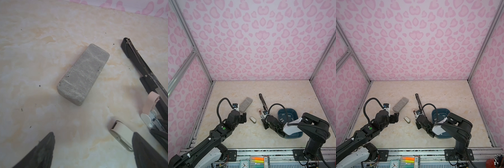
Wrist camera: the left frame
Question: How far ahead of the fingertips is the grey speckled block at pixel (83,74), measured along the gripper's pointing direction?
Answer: Roughly 5.8 in

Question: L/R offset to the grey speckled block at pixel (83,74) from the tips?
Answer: Left: 0.7 in

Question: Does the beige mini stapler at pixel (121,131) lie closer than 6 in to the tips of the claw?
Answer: Yes

